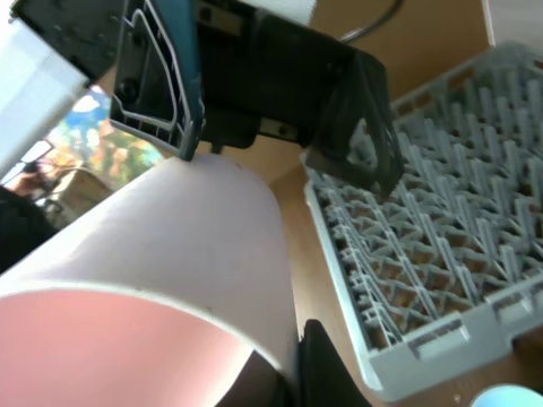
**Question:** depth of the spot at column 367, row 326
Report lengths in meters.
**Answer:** approximately 0.520 meters

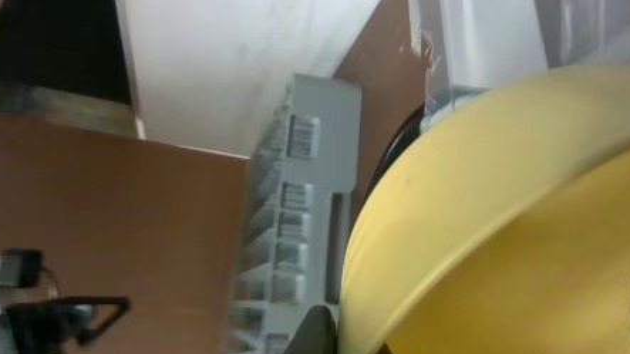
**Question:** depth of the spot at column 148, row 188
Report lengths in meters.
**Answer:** approximately 1.152 meters

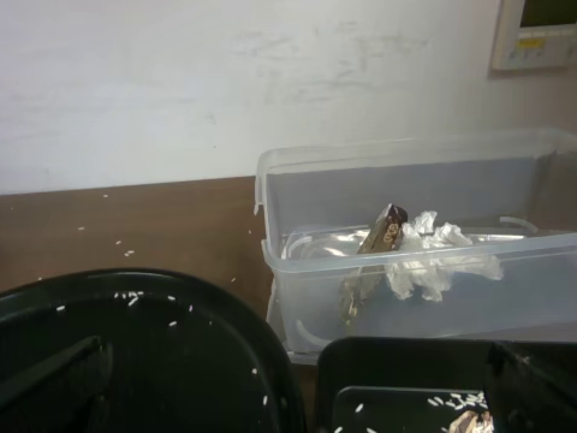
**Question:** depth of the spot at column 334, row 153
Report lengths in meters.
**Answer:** approximately 0.397 meters

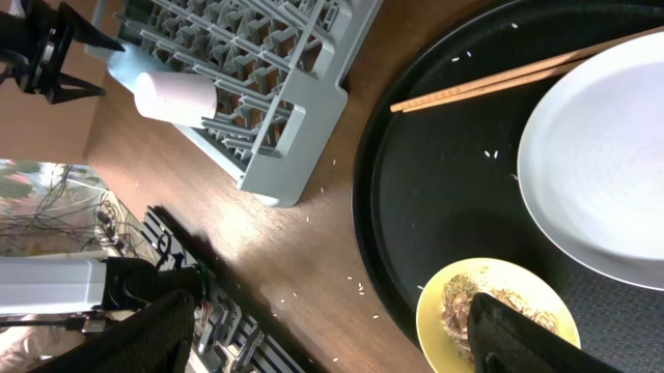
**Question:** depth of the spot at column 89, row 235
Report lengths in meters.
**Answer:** approximately 2.640 meters

